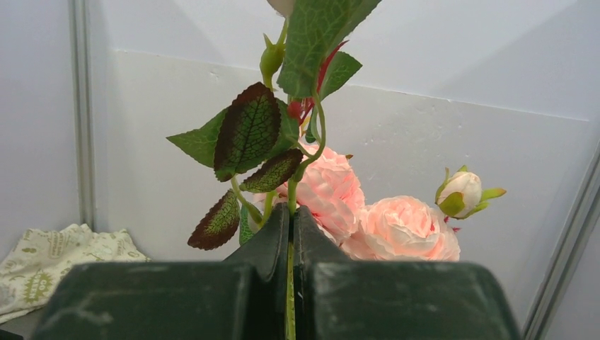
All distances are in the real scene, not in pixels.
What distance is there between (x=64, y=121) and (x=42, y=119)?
0.178 feet

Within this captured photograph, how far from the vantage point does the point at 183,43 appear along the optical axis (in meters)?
0.729

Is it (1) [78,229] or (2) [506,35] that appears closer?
(2) [506,35]

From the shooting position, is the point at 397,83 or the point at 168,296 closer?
the point at 168,296

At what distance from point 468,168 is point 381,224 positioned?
56.7cm

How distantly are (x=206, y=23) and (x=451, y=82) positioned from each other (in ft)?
1.829

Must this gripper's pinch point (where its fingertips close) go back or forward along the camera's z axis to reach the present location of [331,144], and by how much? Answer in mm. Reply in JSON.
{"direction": "forward", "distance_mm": 561}

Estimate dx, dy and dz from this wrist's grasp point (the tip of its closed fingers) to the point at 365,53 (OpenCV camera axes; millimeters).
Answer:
(151, -276, 504)

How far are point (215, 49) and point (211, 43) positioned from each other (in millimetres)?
18

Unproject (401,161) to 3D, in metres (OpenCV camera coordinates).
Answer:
(0.236, -0.029, 0.686)

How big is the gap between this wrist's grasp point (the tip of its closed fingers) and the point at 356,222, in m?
0.050

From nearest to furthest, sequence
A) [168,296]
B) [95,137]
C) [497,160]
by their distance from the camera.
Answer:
[168,296] < [497,160] < [95,137]

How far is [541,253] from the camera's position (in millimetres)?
665

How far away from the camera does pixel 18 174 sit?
27.10 inches

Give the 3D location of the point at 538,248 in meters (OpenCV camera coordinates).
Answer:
(0.531, 0.164, 0.664)

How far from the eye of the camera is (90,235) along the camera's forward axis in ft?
2.756

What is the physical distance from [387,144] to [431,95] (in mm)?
135

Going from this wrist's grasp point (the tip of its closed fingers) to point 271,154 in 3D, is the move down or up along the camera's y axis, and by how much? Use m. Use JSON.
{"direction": "up", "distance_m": 0.025}

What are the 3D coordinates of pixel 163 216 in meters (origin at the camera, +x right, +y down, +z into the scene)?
(-0.371, 0.118, 0.850)

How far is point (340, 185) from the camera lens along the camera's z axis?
0.179 meters

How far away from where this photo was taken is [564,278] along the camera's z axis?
0.640 metres

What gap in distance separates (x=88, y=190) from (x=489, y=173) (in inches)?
40.46

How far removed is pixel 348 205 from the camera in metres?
0.178

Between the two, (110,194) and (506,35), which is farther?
(110,194)

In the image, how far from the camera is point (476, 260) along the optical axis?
0.698m

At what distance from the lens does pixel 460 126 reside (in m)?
0.645

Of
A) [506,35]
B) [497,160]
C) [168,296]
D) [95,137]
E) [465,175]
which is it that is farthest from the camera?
[95,137]
